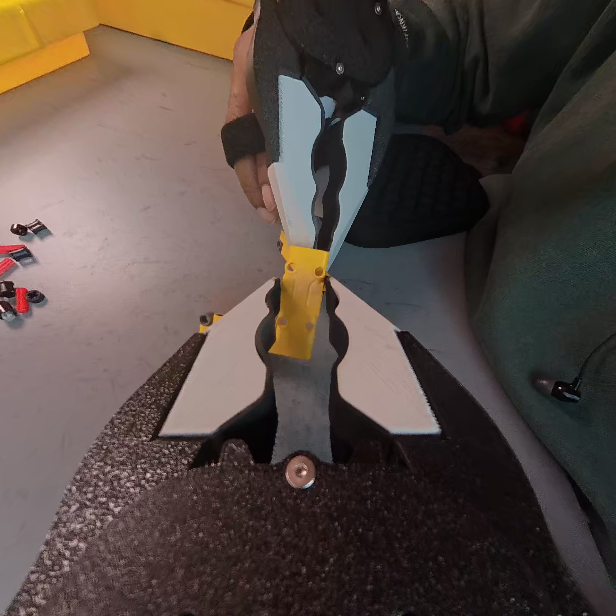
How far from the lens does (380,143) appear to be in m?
0.164

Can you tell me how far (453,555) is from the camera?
0.137 feet

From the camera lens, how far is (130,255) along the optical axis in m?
0.181

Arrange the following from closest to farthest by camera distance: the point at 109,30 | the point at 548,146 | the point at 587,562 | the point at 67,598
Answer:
the point at 67,598, the point at 587,562, the point at 548,146, the point at 109,30

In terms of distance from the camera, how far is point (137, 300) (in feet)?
0.555

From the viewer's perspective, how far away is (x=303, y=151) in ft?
0.464

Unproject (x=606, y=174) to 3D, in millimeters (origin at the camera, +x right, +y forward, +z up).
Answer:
(169, 147, 76)

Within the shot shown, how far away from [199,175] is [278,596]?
260mm

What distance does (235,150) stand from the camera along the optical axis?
16.0cm

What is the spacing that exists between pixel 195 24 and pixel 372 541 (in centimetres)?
43.4

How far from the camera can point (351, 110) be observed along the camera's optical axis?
6.31 inches

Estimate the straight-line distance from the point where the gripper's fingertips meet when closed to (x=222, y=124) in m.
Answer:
0.215

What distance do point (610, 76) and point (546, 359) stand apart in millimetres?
179

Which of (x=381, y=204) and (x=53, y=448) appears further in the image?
(x=381, y=204)

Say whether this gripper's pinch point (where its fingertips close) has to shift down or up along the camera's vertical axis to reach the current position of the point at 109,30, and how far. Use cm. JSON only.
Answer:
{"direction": "up", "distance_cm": 29.0}

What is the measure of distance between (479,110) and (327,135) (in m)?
0.243

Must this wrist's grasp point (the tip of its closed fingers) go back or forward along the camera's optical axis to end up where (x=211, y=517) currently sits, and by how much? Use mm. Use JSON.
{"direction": "back", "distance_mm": 107}

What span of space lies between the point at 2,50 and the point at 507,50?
412mm

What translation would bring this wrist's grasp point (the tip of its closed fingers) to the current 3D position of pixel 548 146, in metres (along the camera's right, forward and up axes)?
(0.172, 0.033, 0.101)

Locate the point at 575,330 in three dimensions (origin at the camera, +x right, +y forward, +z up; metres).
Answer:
(0.163, 0.158, -0.014)

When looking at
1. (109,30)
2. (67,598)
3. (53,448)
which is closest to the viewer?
(67,598)

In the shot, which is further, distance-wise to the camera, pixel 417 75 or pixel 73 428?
pixel 417 75

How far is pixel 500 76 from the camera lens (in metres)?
0.251

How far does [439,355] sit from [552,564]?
163 millimetres

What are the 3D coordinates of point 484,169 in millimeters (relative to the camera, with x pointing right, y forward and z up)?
(211, 309, 165)

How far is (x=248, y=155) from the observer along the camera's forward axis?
16.1 cm

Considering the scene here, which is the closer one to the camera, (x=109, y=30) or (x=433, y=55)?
(x=433, y=55)
